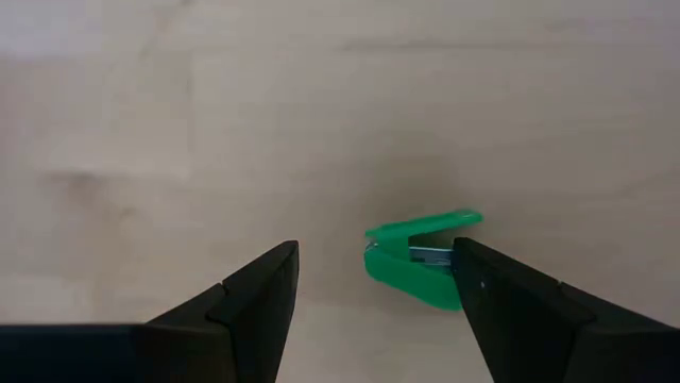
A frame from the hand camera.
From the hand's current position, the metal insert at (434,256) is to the right.
